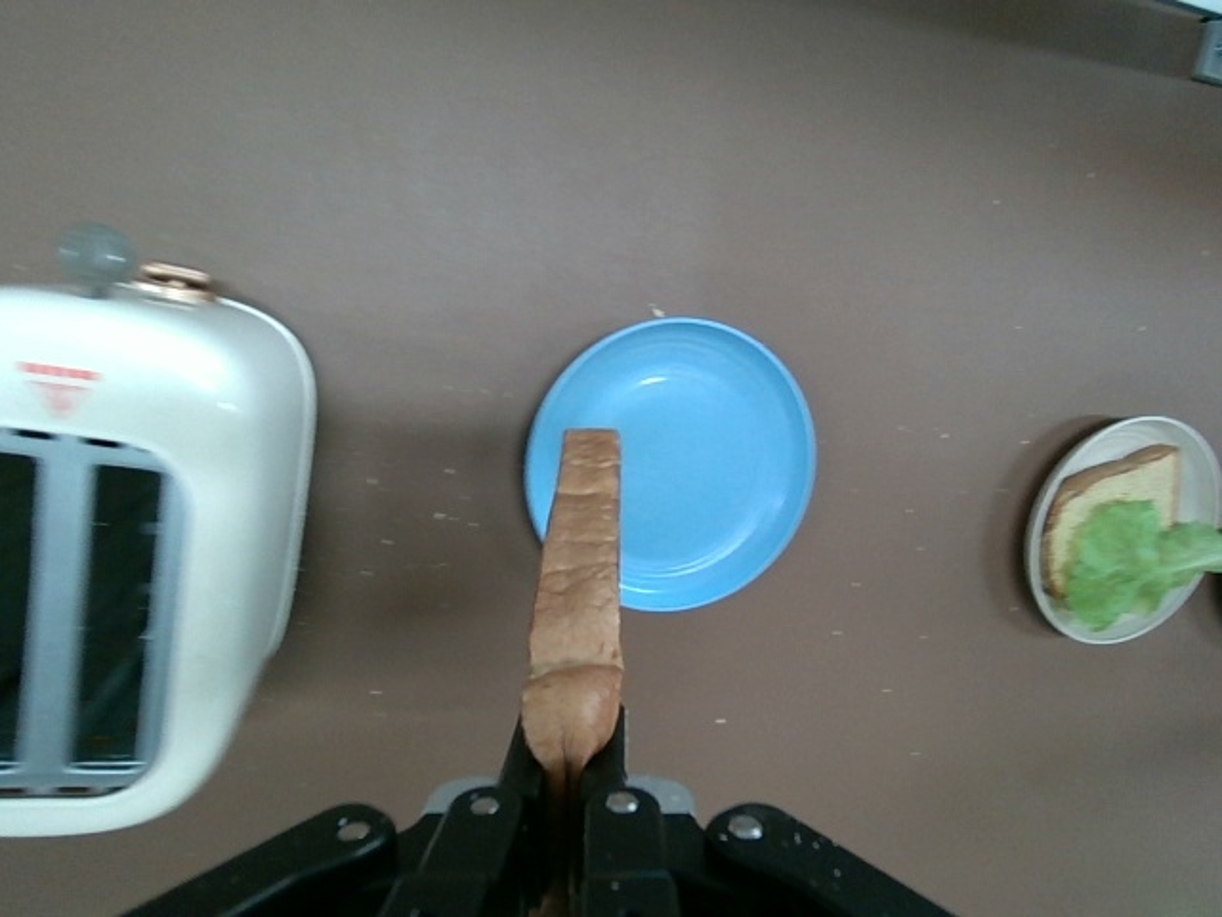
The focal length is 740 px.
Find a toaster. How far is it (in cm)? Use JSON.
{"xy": [159, 400], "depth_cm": 27.8}
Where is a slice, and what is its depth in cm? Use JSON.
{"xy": [1142, 476], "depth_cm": 60.4}
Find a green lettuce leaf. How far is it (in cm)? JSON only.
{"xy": [1131, 562], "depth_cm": 58.9}
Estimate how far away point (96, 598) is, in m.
0.30
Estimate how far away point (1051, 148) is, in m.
0.54
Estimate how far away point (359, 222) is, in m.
0.43
